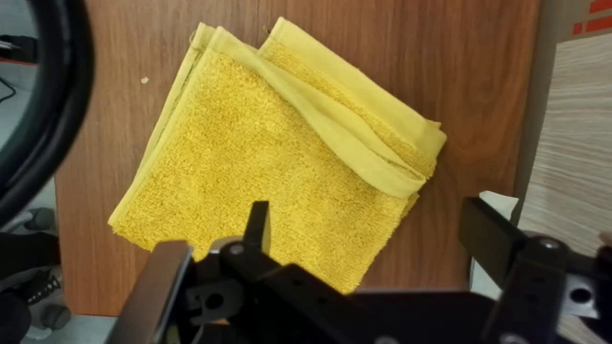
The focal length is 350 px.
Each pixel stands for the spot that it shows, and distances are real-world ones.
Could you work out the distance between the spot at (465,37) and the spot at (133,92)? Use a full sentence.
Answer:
The actual distance between the spot at (465,37) and the spot at (133,92) is close to 23.2 centimetres.
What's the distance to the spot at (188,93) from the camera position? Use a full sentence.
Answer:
The spot at (188,93) has a depth from the camera of 23.3 centimetres.
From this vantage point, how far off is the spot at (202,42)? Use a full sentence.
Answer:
The spot at (202,42) sits 23.5 centimetres from the camera.
